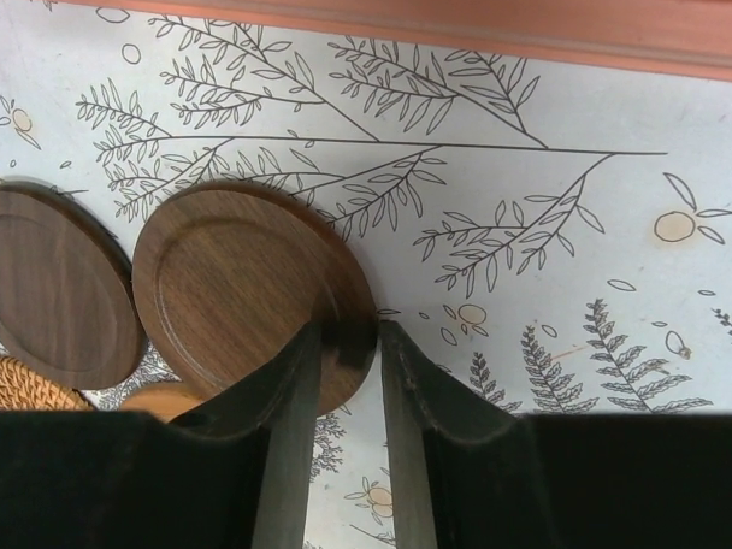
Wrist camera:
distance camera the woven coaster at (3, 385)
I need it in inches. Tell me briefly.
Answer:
Maybe 8.9 in.
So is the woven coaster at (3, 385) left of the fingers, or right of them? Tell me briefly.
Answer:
Looks like left.
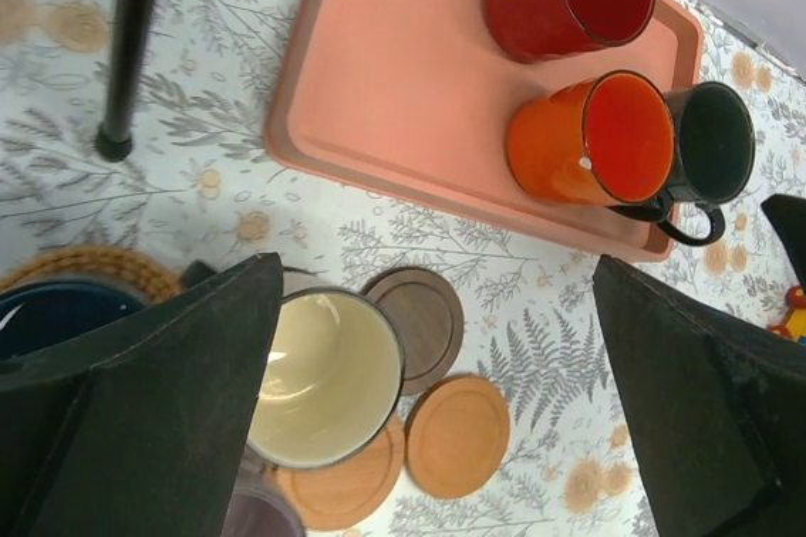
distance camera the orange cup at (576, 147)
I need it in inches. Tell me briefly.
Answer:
Maybe 13.7 in.
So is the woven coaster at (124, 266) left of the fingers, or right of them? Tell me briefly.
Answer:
Looks like left.
